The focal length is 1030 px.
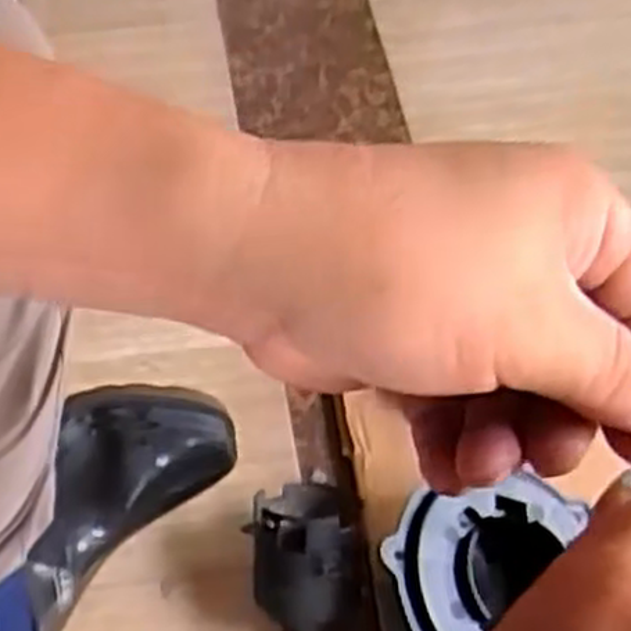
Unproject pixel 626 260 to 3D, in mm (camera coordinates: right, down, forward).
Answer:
(74, -14, 266)

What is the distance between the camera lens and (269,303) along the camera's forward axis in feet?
0.797

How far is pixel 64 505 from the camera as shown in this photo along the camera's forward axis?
2.227 feet

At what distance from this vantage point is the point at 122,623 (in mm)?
698

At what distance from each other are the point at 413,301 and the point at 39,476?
1.047 feet

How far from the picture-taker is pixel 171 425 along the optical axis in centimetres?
69.7

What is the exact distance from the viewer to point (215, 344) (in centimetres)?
82.2

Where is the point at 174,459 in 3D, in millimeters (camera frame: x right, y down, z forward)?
(-98, 99, 702)

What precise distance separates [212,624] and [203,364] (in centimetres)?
20.7

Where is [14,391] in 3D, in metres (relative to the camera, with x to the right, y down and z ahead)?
(-0.116, 0.030, 0.386)

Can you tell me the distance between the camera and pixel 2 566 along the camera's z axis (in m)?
0.506

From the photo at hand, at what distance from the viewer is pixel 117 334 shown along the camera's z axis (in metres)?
0.828

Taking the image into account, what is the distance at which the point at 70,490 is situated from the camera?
2.236 feet

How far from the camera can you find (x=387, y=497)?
0.760 m

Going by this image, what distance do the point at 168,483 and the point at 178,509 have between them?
42 millimetres

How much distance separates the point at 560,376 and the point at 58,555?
500 mm
